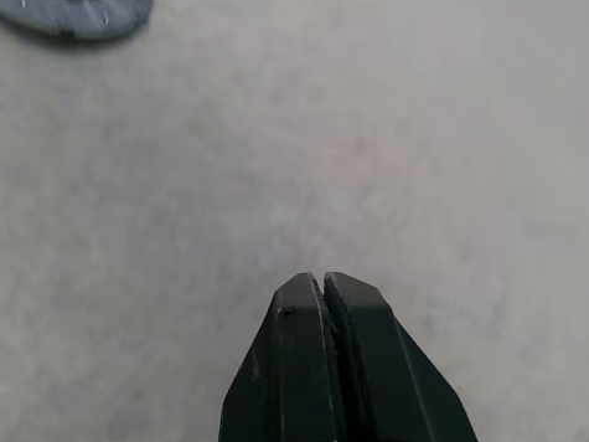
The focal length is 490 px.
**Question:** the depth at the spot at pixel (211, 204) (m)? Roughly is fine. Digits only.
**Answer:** 0.13

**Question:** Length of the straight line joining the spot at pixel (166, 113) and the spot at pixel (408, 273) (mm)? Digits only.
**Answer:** 89

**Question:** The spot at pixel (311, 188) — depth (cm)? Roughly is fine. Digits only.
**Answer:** 15

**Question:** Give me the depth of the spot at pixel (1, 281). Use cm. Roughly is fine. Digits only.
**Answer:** 10

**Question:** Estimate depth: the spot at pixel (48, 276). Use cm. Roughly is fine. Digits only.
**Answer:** 11

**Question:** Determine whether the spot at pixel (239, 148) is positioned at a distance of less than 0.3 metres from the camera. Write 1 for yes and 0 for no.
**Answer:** 1

